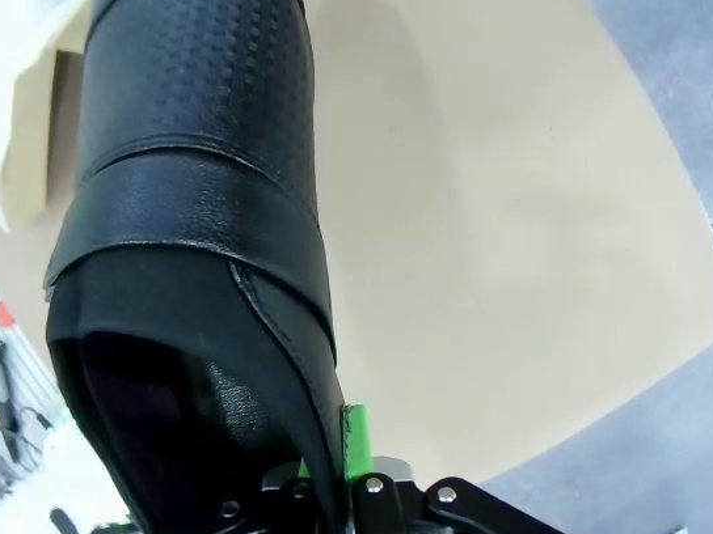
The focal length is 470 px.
(1) Which of pixel (x=393, y=474) or pixel (x=131, y=237) is the shorter distance from the camera? Return JSON.
Solution: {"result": "pixel (x=131, y=237)"}
(2) Which lies at the greater depth: pixel (x=435, y=461) or pixel (x=682, y=312)? Return JSON.
Solution: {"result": "pixel (x=435, y=461)"}
(3) Guess how far pixel (x=340, y=140) is from the lens. Use millimeters. Return JSON.
Solution: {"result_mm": 320}
(4) What's the depth to pixel (x=233, y=178) (millimeters)? Return JSON.
Solution: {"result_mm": 92}
(5) Is pixel (x=578, y=528) less than 2000mm from the camera? Return JSON.
Solution: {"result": true}
